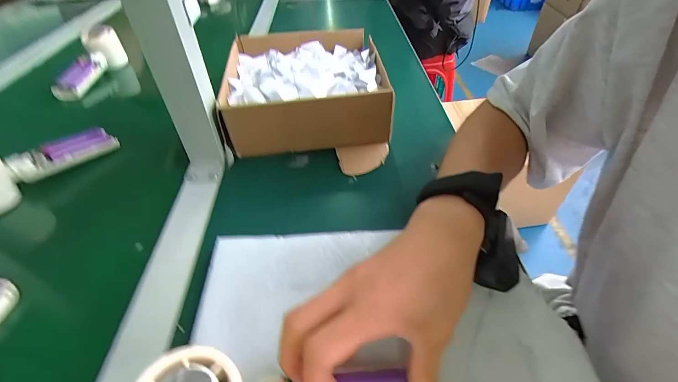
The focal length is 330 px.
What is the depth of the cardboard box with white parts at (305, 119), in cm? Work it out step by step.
Edge pixels: (216, 101), (395, 101)
Physical span: about 25.0 cm
Apparent span = 395 - 216 = 179 px
Distance = focal length * physical span / apparent span = 330 * 25.0 / 179 = 46.1 cm
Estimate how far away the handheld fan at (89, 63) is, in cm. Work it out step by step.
Edge pixels: (50, 90), (119, 39)
Physical span: about 14.8 cm
Apparent span = sqrt((119 - 50)^2 + (90 - 39)^2) = 86 px
Distance = focal length * physical span / apparent span = 330 * 14.8 / 86 = 56.8 cm
